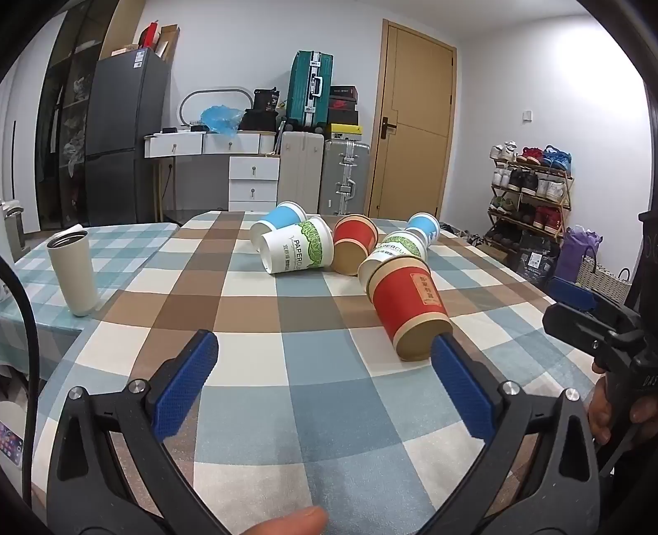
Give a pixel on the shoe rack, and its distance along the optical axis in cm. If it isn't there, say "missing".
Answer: (531, 193), 140.5 centimeters
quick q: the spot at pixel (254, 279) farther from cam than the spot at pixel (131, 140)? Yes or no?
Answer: no
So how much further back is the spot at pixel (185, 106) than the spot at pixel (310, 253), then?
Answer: 130.5 centimeters
